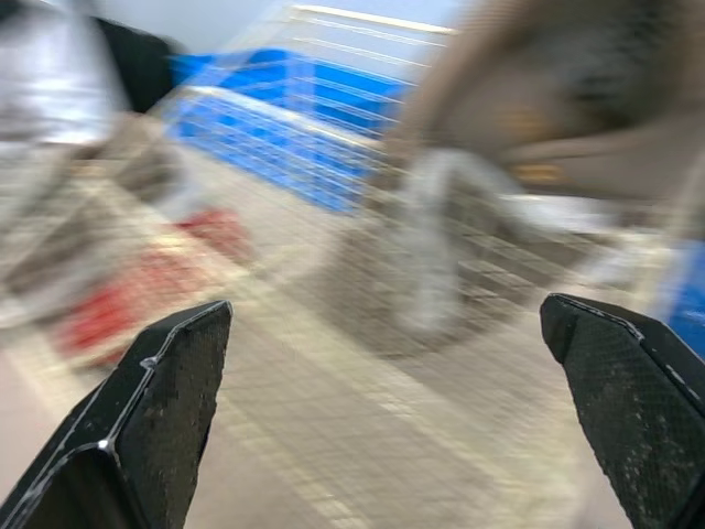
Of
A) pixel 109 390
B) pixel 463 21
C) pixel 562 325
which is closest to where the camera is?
pixel 109 390

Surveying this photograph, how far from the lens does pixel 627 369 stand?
71 millimetres

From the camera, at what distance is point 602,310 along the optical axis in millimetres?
81

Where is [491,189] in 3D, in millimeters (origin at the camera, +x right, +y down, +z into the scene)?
(50, -29, 155)

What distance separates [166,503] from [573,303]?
83 mm

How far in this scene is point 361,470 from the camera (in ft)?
0.826

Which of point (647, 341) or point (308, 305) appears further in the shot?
point (308, 305)

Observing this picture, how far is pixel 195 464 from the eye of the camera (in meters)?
0.078

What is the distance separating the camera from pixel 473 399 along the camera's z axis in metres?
0.300

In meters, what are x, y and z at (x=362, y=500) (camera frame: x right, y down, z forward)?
(0.006, 0.128, 0.238)

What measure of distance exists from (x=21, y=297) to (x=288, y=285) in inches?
7.69

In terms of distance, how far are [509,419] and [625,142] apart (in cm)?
21.1

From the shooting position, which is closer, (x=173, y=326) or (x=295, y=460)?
(x=173, y=326)

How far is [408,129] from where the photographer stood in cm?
15.6

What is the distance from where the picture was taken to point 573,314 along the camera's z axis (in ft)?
0.288

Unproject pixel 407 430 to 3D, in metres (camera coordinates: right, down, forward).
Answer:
(0.034, 0.103, 0.275)

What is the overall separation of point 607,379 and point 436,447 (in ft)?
0.692

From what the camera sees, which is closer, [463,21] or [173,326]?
[173,326]

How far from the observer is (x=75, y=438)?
0.182 ft

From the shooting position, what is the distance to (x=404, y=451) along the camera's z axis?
263mm

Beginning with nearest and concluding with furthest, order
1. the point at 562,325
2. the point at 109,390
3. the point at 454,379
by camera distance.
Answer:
the point at 109,390, the point at 562,325, the point at 454,379

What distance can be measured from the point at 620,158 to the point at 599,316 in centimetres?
7.7
